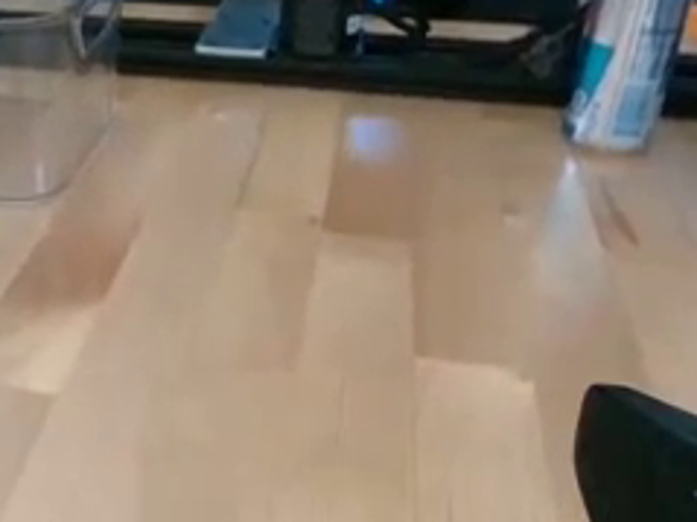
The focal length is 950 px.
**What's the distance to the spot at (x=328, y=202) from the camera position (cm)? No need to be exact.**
That's 54 centimeters.

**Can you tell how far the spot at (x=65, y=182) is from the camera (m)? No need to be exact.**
I'd estimate 0.53 meters.

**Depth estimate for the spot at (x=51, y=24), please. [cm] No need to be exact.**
Its depth is about 48 centimeters.

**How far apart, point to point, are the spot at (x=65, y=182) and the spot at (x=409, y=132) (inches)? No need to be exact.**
About 9 inches apart.

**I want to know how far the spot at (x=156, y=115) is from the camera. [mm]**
624 millimeters from the camera.

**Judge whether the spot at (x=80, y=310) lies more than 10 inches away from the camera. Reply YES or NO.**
YES.

